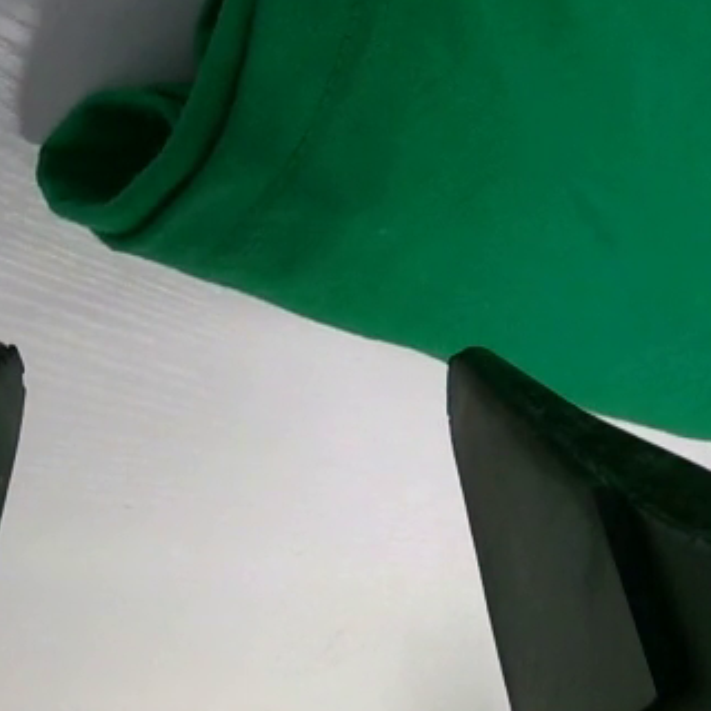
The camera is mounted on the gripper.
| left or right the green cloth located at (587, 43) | right |
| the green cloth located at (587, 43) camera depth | 16.8 cm |
